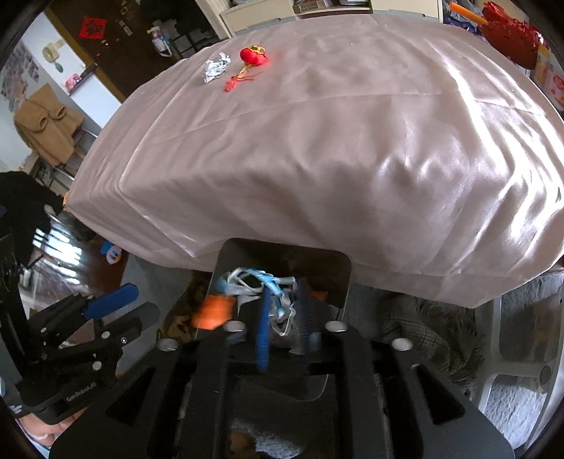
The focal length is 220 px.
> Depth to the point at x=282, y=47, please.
About 25.1cm.
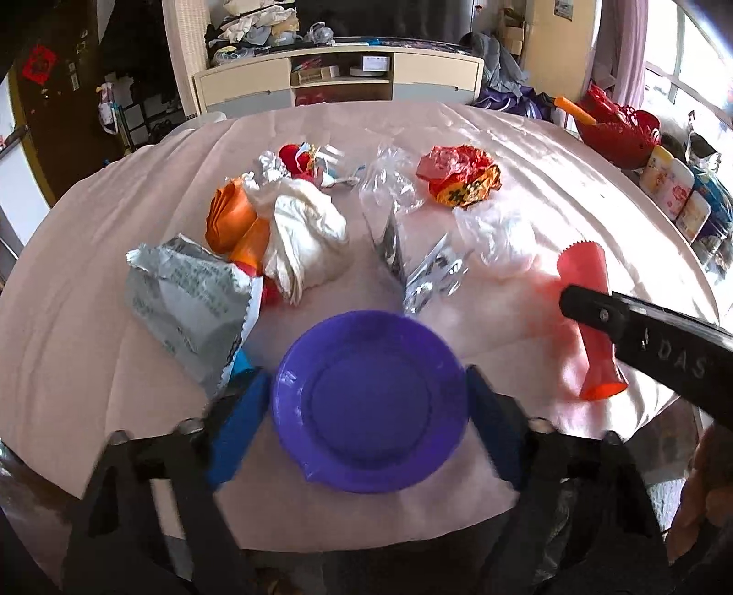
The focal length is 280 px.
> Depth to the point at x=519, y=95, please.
About 114.4cm.
